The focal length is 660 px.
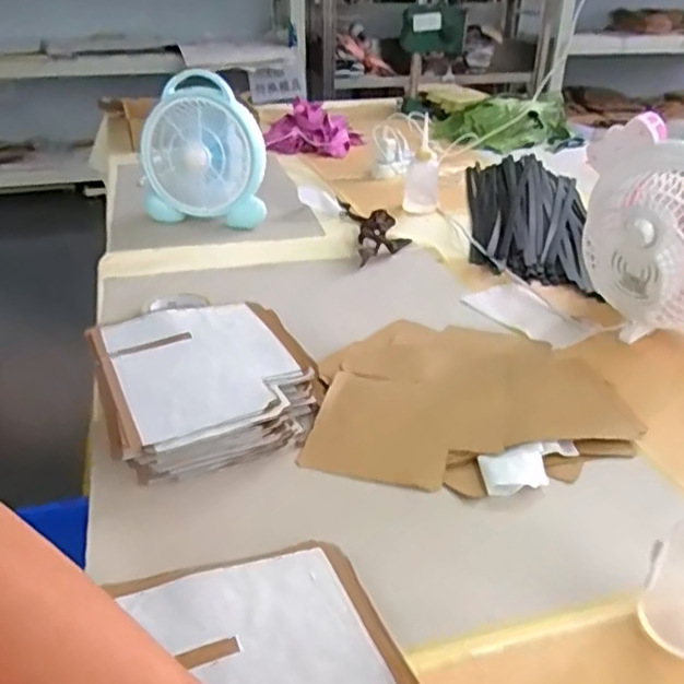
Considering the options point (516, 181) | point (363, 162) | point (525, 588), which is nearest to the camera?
point (525, 588)

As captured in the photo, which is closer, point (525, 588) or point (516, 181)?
point (525, 588)

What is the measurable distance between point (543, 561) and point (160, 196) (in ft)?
2.843

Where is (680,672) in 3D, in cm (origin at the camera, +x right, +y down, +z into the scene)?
(23.5, 23.0, 46.2)

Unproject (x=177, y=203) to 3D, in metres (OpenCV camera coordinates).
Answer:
(-0.282, -0.237, 1.140)

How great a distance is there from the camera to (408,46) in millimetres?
1886

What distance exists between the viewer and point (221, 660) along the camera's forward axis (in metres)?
0.440

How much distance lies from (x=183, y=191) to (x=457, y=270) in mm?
481

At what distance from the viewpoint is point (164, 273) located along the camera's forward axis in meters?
1.038

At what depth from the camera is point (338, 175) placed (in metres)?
1.459

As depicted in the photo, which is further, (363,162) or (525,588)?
(363,162)

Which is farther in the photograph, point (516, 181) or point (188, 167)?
point (516, 181)

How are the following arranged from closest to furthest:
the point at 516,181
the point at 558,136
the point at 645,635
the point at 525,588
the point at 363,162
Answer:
the point at 645,635 → the point at 525,588 → the point at 516,181 → the point at 363,162 → the point at 558,136

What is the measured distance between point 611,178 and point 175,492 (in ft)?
2.110

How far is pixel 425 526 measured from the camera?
0.596 metres

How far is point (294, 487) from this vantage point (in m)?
0.621

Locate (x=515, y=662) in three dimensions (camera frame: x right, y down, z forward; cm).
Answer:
(12.3, 22.7, 47.0)

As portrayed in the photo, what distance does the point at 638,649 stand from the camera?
1.570 ft

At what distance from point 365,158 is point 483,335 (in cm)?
76.3

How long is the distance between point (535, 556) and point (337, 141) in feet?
3.918

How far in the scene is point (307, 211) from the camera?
1.218 metres

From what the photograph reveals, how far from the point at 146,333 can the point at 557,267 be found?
0.631 metres

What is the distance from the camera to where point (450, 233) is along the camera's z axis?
114.0 cm
